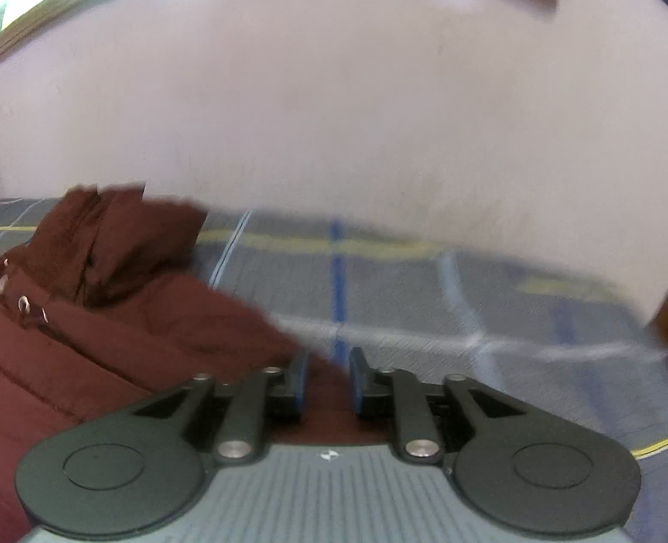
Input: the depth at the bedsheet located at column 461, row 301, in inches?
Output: 9in
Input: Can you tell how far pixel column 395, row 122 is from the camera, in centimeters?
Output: 32cm
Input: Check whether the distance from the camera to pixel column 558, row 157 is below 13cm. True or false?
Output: false
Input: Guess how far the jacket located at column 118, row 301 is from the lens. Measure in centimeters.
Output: 16cm
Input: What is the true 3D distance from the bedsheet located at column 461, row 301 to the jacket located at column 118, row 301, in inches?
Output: 10in
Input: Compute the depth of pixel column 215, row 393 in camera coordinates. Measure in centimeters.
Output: 8cm
